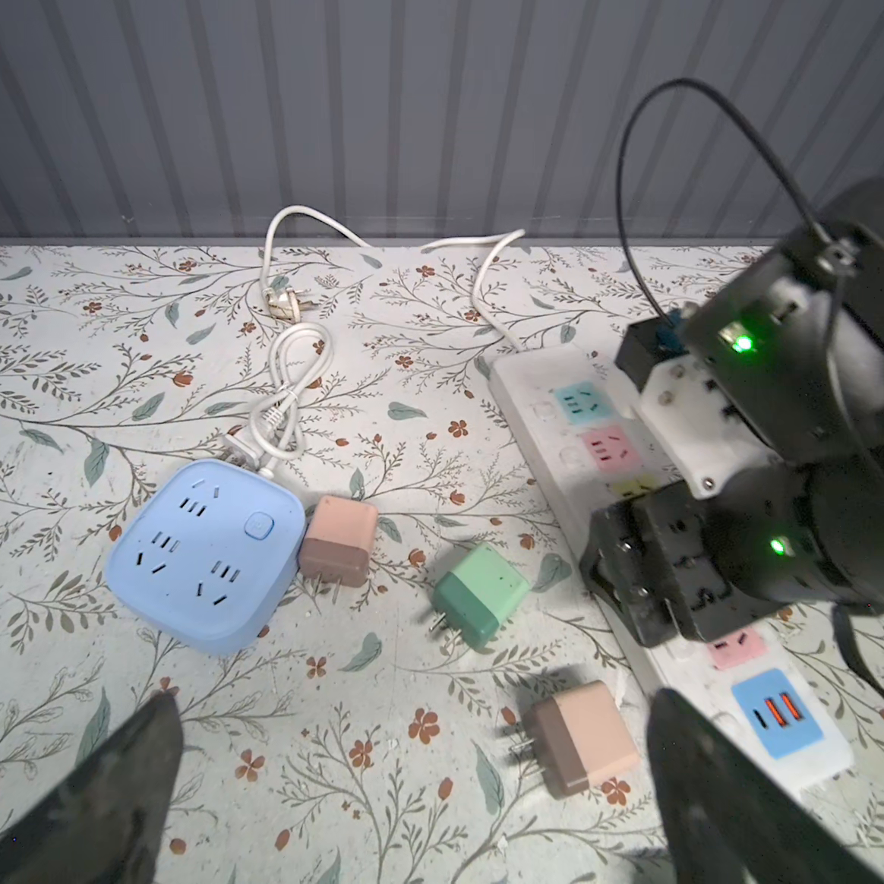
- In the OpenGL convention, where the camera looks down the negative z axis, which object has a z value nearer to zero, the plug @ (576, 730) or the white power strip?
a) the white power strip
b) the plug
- b
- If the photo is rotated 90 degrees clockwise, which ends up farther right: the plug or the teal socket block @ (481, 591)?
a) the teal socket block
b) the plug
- a
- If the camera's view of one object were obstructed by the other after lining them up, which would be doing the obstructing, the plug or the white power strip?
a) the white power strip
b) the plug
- b
